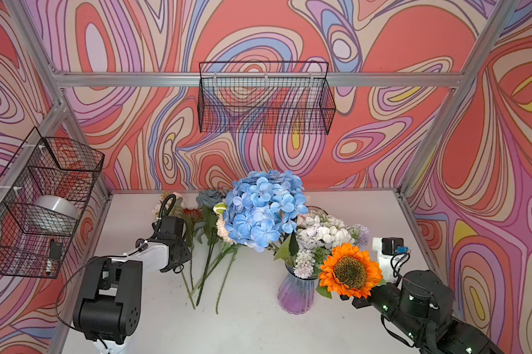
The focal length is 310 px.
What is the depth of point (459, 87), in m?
0.937
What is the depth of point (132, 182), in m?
1.242
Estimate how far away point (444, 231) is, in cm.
104.0
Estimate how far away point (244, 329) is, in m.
0.882
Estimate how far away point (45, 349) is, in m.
0.881
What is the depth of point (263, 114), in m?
1.048
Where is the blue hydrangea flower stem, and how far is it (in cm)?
(259, 204), 55.7 cm
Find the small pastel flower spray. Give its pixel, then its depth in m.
(221, 208), 0.642 m
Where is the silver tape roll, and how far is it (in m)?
(50, 214), 0.712 m
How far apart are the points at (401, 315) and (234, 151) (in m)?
0.802
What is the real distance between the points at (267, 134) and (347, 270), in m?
0.700
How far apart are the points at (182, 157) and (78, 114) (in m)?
0.362
